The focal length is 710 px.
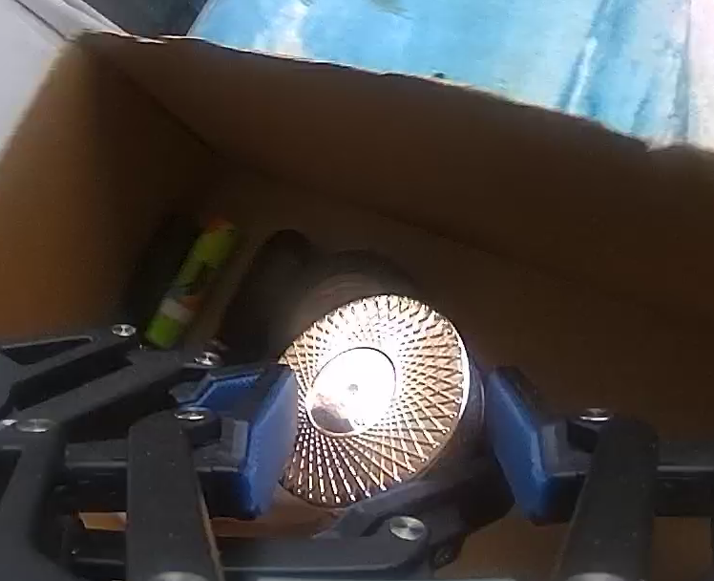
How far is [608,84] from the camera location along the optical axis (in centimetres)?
30.1

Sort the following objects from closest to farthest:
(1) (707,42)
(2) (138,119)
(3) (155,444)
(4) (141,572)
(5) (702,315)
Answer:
1. (4) (141,572)
2. (3) (155,444)
3. (5) (702,315)
4. (1) (707,42)
5. (2) (138,119)

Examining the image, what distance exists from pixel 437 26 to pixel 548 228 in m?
0.192

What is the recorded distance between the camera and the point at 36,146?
31.2 centimetres

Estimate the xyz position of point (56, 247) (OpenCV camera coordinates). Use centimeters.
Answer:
(-15.2, -1.9, 33.7)

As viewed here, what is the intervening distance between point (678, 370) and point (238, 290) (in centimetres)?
20.7

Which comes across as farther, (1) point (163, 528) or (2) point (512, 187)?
(2) point (512, 187)

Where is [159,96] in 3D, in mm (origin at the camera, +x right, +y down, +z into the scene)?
(-97, -93, 330)

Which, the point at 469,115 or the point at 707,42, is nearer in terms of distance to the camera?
the point at 469,115

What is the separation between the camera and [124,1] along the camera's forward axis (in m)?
1.119

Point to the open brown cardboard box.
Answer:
[569, 225]

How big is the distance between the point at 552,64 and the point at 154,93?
0.639ft

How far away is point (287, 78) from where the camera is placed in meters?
0.225

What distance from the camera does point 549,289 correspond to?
0.269 meters

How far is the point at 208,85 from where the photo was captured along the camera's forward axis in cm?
27.5

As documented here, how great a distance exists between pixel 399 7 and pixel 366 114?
20.5 cm

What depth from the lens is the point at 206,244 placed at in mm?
356

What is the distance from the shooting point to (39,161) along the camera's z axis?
316 millimetres
